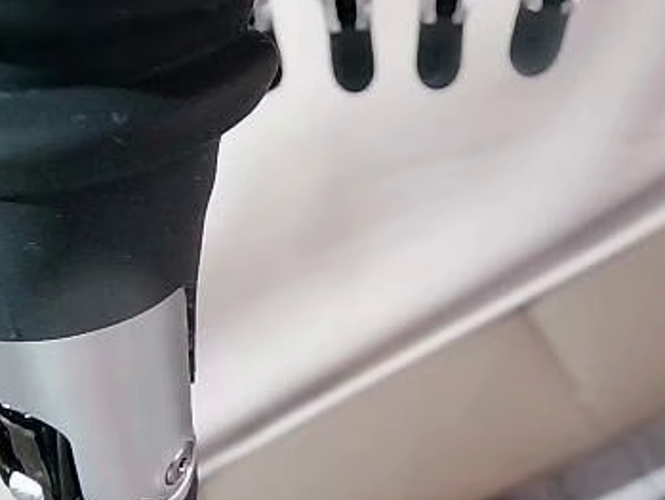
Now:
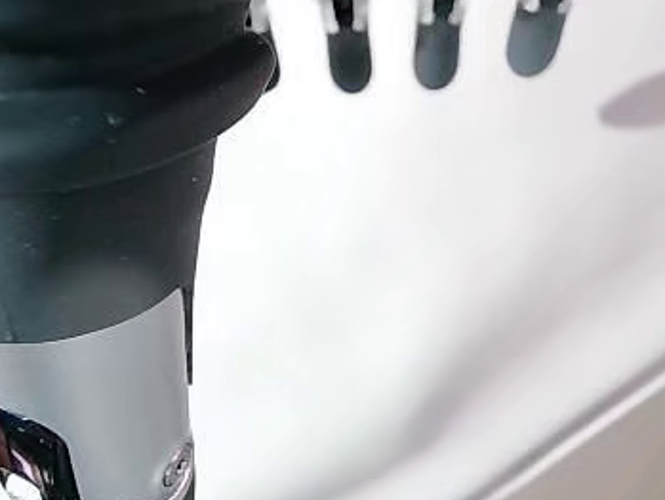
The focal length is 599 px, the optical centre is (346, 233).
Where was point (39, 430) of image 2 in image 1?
on the gripper
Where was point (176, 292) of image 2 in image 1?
on the gripper
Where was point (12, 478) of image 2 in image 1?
on the gripper
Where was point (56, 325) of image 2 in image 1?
on the gripper
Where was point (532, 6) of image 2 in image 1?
on the gripper
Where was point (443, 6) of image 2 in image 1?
on the gripper
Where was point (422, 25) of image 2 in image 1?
on the gripper
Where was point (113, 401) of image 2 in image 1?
on the gripper
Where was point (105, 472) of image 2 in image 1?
on the gripper
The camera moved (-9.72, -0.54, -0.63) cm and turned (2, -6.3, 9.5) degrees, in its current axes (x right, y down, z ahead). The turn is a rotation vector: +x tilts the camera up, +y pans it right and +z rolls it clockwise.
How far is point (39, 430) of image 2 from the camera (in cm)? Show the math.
Same point in image 1: it moves with the camera, so can't triangulate
Depth ~ 6.3 cm
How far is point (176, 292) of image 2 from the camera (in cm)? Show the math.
Same point in image 1: it moves with the camera, so can't triangulate
Depth ~ 6.5 cm
